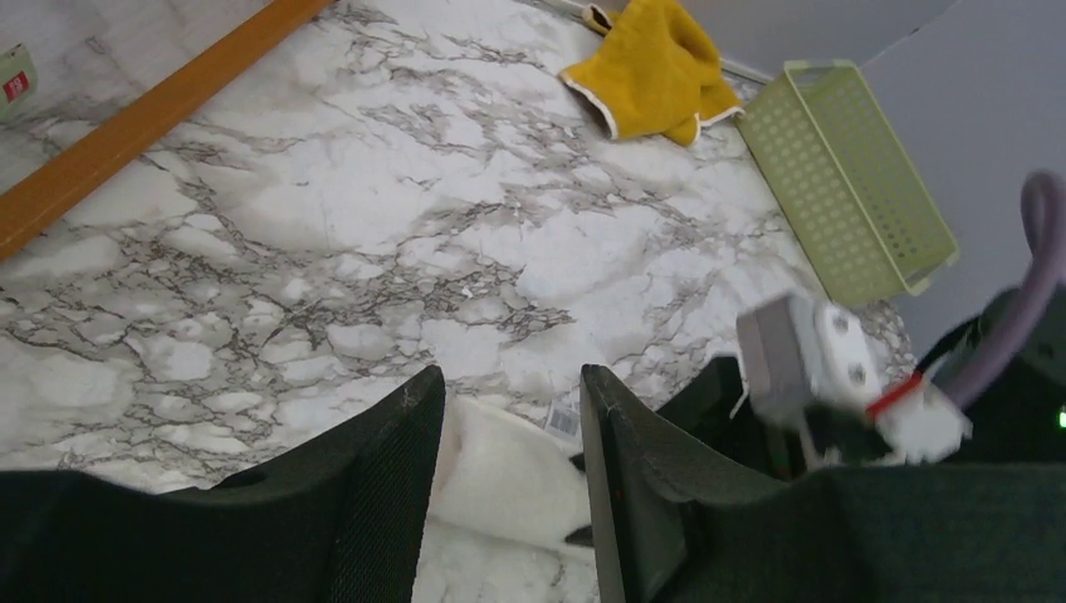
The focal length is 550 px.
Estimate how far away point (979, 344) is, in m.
0.194
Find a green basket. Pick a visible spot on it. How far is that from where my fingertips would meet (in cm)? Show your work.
Where the fingertips would meet: at (511, 376), depth ≈ 14.9 cm
Green basket: at (875, 238), depth ≈ 58.0 cm
Ahead = object depth − fingertip depth = 58.0 − 14.9 = 43.1 cm
Right of the fingertips ≈ 37.0 cm
Down from the fingertips ≈ -9.4 cm
Total distance = √(ahead² + right² + down²) = √(43.1² + 37.0² + (-9.4)²) = 57.6 cm
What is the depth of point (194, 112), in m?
0.324
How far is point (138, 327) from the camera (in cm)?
27.4
